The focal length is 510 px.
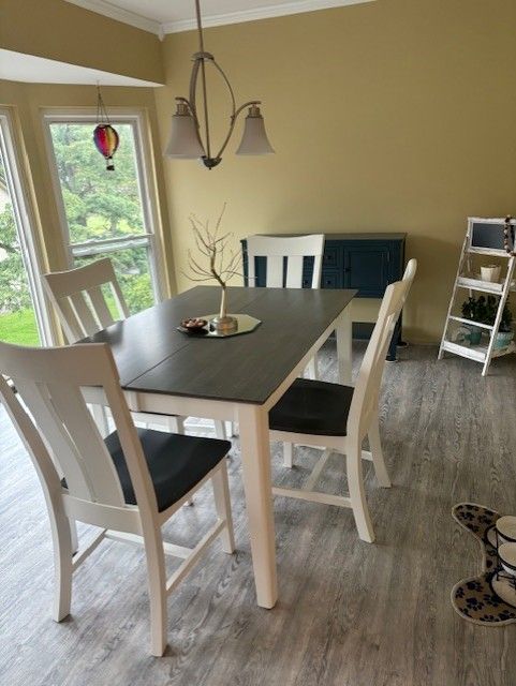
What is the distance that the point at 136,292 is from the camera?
4457mm

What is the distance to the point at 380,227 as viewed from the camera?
13.0ft

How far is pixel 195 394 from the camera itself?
1531 millimetres

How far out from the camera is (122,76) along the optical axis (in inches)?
141

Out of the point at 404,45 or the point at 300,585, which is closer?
the point at 300,585

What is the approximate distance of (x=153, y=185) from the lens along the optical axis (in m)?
4.39

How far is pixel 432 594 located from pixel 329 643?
40cm

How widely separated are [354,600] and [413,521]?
1.60 ft

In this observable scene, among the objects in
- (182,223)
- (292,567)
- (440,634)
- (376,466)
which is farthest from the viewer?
(182,223)

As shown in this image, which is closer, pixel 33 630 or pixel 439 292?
pixel 33 630

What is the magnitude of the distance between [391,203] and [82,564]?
10.5 feet

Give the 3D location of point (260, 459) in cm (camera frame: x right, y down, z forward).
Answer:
(1, 35, 154)

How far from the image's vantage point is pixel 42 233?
3.51 metres

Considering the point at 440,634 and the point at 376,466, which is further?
the point at 376,466

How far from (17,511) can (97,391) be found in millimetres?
1082

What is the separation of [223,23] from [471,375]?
3135 mm

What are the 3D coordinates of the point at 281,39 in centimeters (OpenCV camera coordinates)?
(17, -224, 379)

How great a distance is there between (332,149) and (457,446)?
7.97 ft

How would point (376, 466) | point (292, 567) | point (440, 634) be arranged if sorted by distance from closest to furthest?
1. point (440, 634)
2. point (292, 567)
3. point (376, 466)

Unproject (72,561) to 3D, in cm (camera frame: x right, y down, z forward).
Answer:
(-62, 73, 172)

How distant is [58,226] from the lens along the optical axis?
3.61m

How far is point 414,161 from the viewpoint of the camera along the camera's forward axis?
3715 millimetres

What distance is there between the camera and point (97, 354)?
1228 mm
